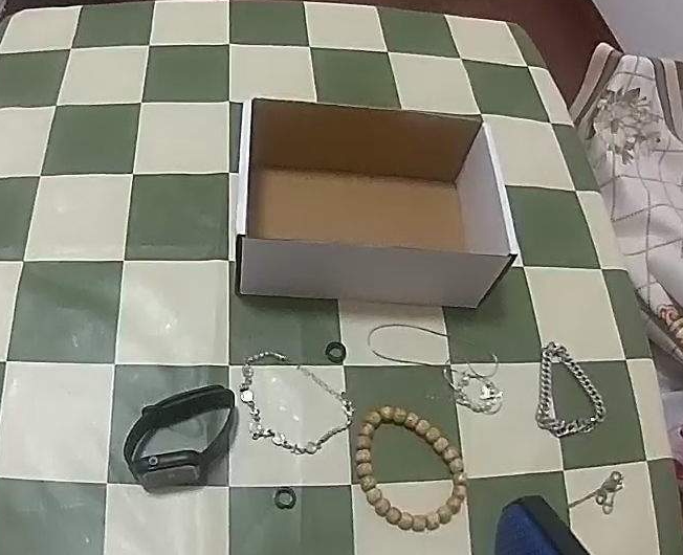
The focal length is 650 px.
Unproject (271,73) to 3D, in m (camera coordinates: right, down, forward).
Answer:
(-0.059, -0.186, 0.563)

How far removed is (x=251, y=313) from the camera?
0.438 metres

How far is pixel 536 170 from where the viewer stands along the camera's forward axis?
557 millimetres

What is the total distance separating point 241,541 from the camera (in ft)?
1.179

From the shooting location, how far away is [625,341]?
1.581ft

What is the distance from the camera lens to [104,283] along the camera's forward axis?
16.93 inches

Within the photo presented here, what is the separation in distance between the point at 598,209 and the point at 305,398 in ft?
1.054

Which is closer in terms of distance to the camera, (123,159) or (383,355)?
(383,355)

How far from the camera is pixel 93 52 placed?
54.9cm

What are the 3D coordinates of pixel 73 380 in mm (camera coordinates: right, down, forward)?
(-174, 67, 390)

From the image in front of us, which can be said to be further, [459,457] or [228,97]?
[228,97]

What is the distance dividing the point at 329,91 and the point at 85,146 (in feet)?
0.719

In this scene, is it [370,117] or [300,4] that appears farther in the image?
[300,4]

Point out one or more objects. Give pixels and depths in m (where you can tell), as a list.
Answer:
- empty cardboard box [370, 203]: 0.501 m
- checkered table [67, 334]: 0.406 m
- fine necklace [475, 382]
- thick silver chain [569, 387]
- black watch band [180, 436]
- thin silver bracelet [293, 402]

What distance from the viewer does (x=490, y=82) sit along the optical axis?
608 mm

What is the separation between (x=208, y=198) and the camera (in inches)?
18.94

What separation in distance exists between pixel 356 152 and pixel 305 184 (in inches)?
1.88

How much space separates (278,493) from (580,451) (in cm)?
21.8
